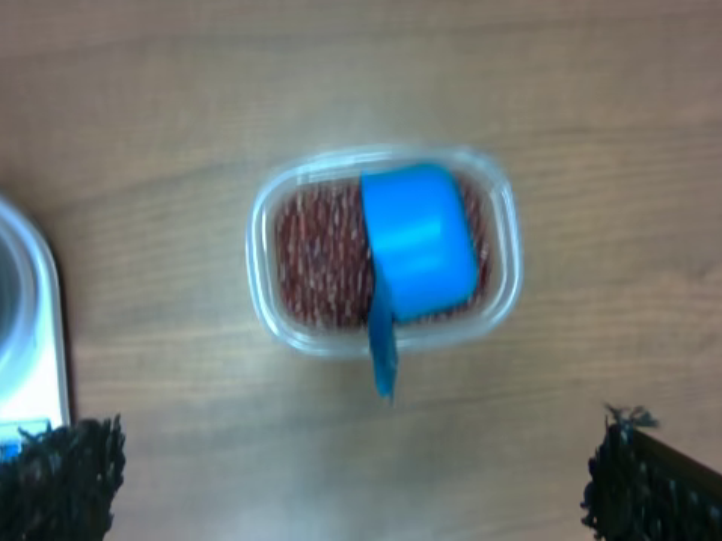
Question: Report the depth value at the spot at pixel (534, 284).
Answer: approx. 0.363 m

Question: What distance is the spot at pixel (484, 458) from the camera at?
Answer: approx. 0.359 m

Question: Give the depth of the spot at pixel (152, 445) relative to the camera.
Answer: approx. 0.350 m

